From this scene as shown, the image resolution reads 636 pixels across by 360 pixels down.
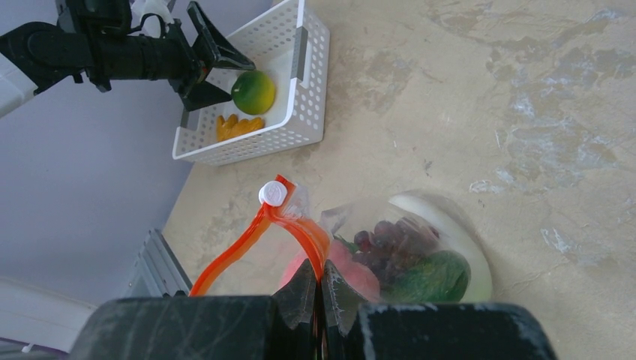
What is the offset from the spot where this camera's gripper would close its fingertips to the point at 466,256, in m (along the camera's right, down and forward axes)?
(0.132, 0.030, 0.148)

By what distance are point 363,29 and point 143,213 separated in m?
0.580

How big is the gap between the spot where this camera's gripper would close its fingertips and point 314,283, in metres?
0.040

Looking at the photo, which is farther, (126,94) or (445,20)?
(126,94)

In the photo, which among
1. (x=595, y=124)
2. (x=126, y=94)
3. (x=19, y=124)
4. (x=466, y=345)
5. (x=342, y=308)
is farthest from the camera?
(x=126, y=94)

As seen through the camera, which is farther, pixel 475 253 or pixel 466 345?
pixel 475 253

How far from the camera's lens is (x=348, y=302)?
0.087m

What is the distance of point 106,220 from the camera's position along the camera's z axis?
65.7 cm

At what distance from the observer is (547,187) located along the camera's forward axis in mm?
291

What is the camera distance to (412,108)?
1.301ft

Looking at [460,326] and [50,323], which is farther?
[50,323]

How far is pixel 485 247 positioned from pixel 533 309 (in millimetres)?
63

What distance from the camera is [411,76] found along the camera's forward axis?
408 millimetres

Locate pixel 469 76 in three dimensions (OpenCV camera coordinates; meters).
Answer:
(0.163, -0.120, 0.361)

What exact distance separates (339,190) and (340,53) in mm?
218

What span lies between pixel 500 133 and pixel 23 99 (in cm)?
49.5

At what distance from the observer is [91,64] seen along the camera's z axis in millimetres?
372

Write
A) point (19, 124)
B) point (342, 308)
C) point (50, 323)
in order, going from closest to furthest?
1. point (342, 308)
2. point (50, 323)
3. point (19, 124)

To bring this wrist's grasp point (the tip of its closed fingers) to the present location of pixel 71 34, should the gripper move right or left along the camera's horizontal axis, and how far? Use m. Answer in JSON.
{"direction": "left", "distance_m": 0.278}

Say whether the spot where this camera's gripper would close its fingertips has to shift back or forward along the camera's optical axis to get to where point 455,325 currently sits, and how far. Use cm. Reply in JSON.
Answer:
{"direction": "back", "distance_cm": 11.4}

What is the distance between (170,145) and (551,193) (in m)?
0.660

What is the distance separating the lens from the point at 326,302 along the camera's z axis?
8.9 cm

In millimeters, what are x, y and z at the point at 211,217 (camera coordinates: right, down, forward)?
(-211, 62, 608)

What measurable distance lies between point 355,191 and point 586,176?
234mm

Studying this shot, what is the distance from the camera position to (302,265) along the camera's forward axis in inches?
4.92

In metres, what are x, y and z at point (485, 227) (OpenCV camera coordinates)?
(0.157, 0.042, 0.315)

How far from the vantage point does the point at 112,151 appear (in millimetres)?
614
